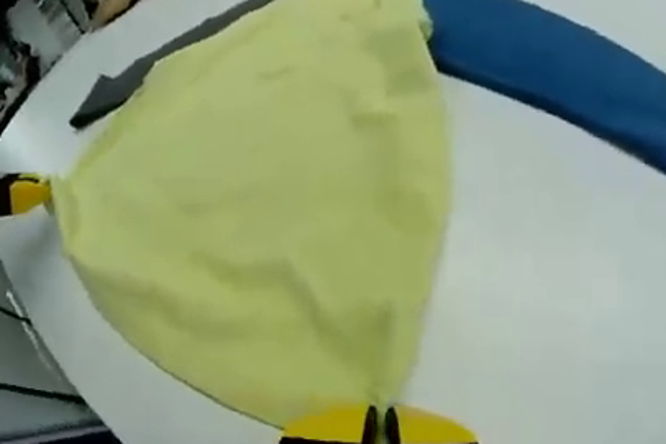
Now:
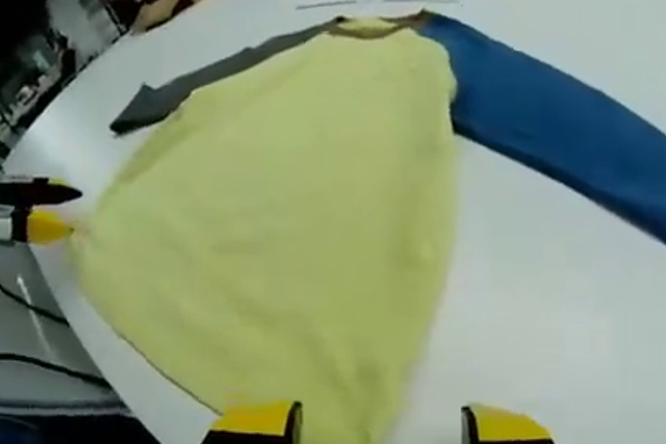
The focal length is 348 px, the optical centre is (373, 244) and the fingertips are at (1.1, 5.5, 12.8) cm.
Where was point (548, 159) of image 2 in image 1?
[541, 94]
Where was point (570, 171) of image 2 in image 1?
[565, 105]
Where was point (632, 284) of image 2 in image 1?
[646, 226]
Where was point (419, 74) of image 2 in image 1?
[393, 19]
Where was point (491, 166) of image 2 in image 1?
[481, 102]
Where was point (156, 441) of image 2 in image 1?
out of view
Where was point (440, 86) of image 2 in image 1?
[417, 28]
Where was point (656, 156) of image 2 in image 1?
[652, 91]
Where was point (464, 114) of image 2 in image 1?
[446, 53]
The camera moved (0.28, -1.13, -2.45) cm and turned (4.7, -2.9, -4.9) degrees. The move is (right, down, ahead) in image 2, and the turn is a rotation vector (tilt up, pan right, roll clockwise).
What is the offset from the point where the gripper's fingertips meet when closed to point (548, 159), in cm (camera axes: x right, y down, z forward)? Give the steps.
Same point in image 1: (541, 94)
Lens distortion: too large to triangulate
Depth ≈ 20.3 cm
Right of the camera ≈ 11.5 cm
Down from the camera ≈ -5.6 cm
From the fingertips = (right, down, depth) − fingertips = (11.5, -5.6, 20.3) − (1.1, 5.5, 12.8) = (10.4, -11.1, 7.5) cm
Between the fingers? no
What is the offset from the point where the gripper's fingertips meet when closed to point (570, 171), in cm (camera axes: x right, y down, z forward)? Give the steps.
Same point in image 1: (565, 105)
Lens distortion: too large to triangulate
Depth ≈ 19.4 cm
Right of the camera ≈ 12.5 cm
Down from the camera ≈ -4.7 cm
From the fingertips = (right, down, depth) − fingertips = (12.5, -4.7, 19.4) − (1.1, 5.5, 12.8) = (11.4, -10.2, 6.6) cm
Between the fingers? no
